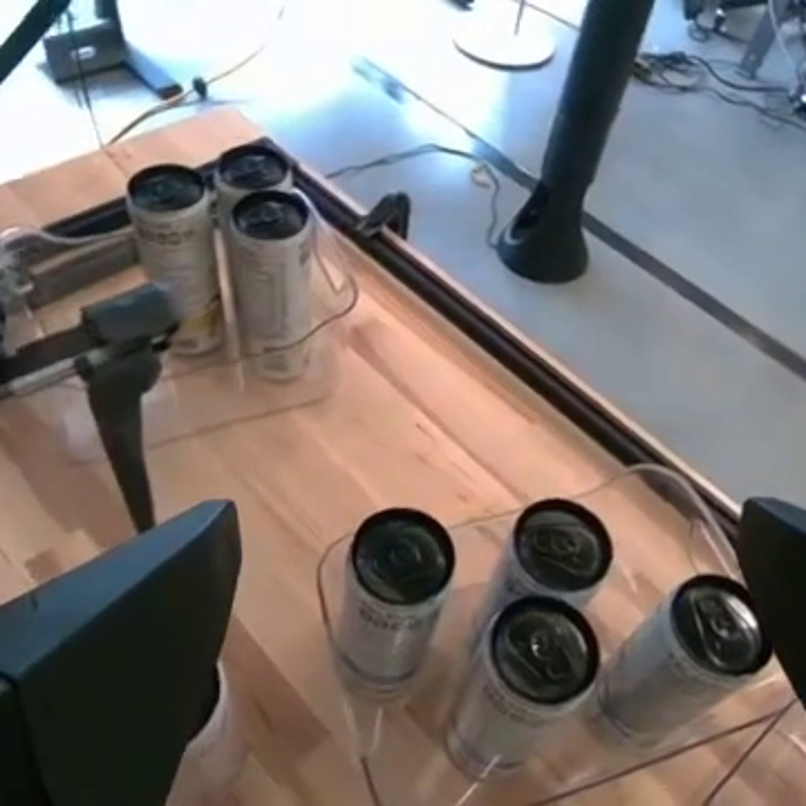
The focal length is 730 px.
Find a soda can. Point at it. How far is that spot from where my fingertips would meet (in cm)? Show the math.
Where the fingertips would meet: pixel (499, 526), depth ≈ 10.9 cm
Soda can: pixel (404, 551), depth ≈ 37.1 cm
Forward = object depth − fingertip depth = 37.1 − 10.9 = 26.2 cm
Right of the fingertips ≈ -2.3 cm
Down from the fingertips ≈ 5.8 cm
Distance = √(forward² + right² + down²) = √(26.2² + (-2.3)² + 5.8²) = 26.9 cm
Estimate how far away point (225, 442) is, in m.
0.582
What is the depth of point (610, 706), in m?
0.439
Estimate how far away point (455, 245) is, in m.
2.068
